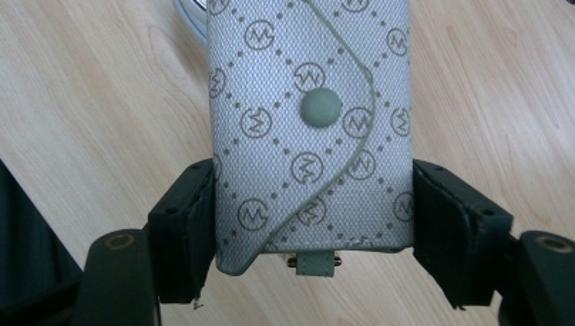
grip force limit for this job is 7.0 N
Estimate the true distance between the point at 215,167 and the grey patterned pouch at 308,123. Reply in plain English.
The point at 215,167 and the grey patterned pouch at 308,123 sit about 1.1 inches from each other.
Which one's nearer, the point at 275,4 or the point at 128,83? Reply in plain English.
Between the point at 128,83 and the point at 275,4, the nearer to the camera turns out to be the point at 275,4.
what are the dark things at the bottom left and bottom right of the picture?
they're the black fingers of the gripper.
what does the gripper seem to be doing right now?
it seems to be gripping or picking up a patterned pouch.
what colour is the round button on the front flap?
it's a muted green.
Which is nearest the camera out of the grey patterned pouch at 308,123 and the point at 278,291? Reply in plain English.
Weighing the grey patterned pouch at 308,123 against the point at 278,291 for camera distance, the nearer is the grey patterned pouch at 308,123.
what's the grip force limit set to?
7.0 N
